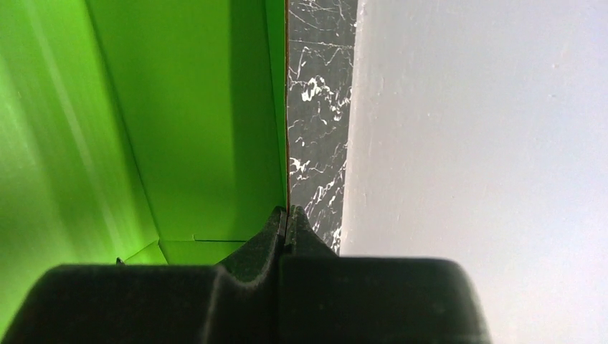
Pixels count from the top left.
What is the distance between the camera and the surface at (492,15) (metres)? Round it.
I'd say 0.44 metres.
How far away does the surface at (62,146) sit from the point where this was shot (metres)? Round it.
I'd say 0.13 metres.
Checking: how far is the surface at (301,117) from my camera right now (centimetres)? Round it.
35 centimetres.
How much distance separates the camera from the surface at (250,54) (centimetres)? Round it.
Depth: 13 centimetres.
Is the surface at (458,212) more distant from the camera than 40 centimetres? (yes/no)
yes
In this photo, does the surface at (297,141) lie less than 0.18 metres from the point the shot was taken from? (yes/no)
no
